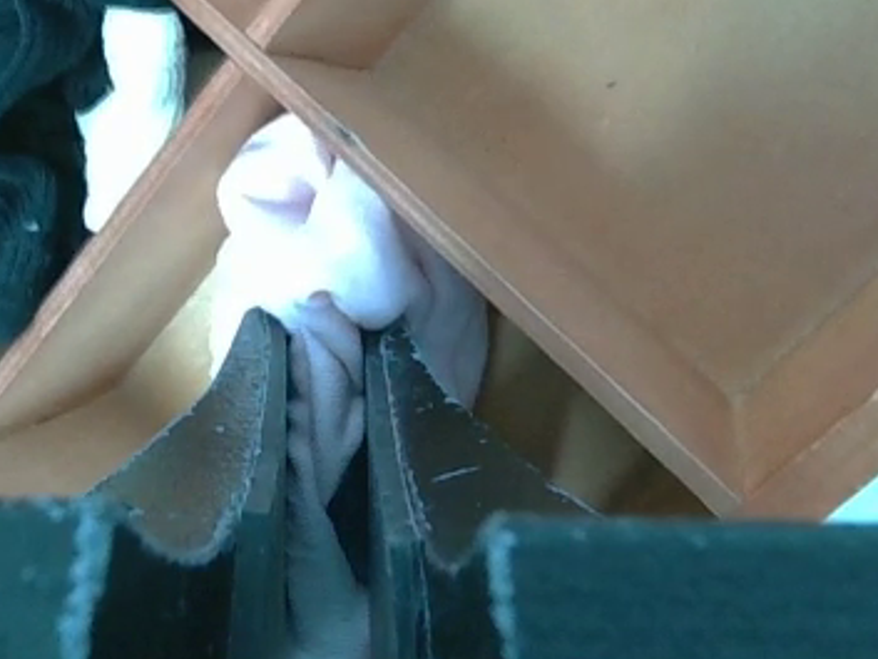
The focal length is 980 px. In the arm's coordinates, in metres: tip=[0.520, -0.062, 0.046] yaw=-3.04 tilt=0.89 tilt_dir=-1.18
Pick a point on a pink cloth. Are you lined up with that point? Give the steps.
Pink cloth: pixel (317, 252)
Where the gripper would land if lowered vertically: (381, 309)
Gap right in the image ~ 0.003 m
Gap up in the image ~ 0.014 m
Image right, in the arm's axes = (cos(yaw), sin(yaw)) = (cos(-3.04), sin(-3.04)) = (-0.995, -0.101)
Image up, in the arm's axes = (-sin(yaw), cos(yaw)) = (0.101, -0.995)
Move = gap right * image right + gap up * image up = 0.003 * (-0.995, -0.101) + 0.014 * (0.101, -0.995) = (-0.002, -0.014) m
Goal = tip + move = (0.520, -0.062) + (-0.002, -0.014) = (0.518, -0.076) m
Distance to move = sqrt((-0.002)**2 + (-0.014)**2) = 0.014 m
Lined up (within 0.02 m)? 0.014 < 0.02, so yes
